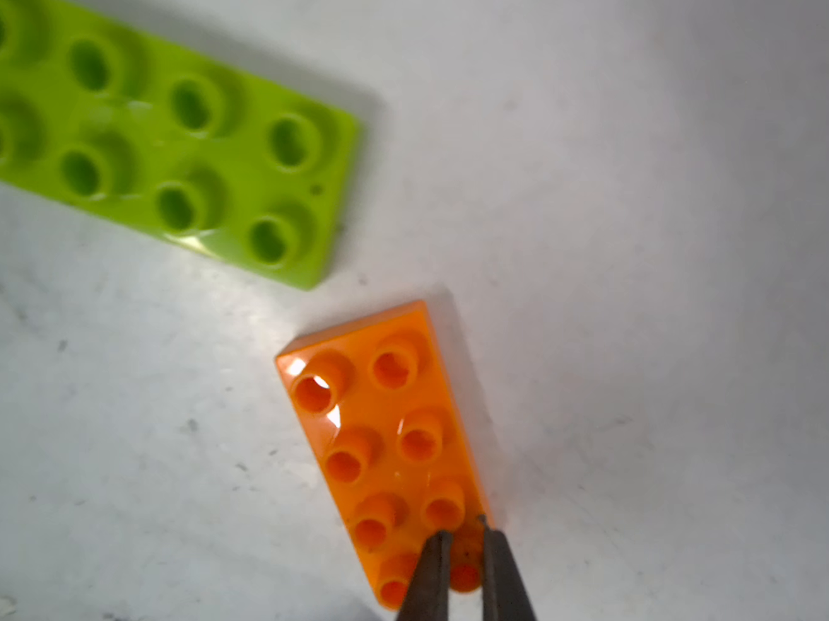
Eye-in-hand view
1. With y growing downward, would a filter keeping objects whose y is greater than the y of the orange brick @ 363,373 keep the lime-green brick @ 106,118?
no
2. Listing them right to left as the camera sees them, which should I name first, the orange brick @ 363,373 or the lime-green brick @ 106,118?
the orange brick
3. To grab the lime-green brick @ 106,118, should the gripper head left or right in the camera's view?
left
